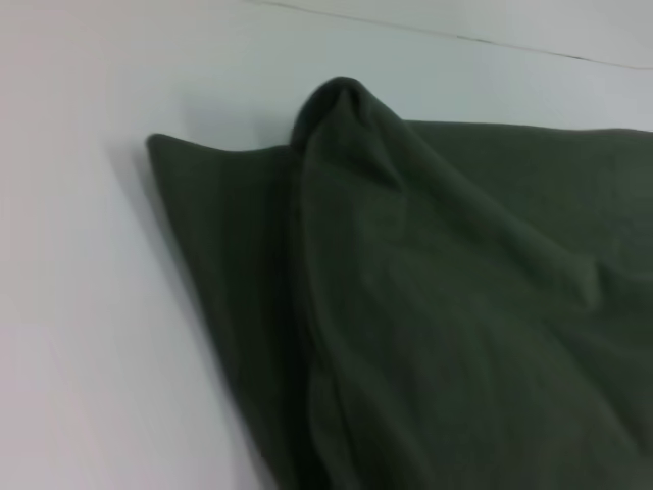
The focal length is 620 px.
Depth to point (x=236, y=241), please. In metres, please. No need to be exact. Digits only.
0.24

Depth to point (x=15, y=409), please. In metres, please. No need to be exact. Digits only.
0.18

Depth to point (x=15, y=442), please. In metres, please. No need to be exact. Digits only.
0.18

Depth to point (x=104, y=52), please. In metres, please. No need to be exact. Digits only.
0.28

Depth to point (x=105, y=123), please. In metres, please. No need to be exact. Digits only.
0.26

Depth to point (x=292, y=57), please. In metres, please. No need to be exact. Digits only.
0.34

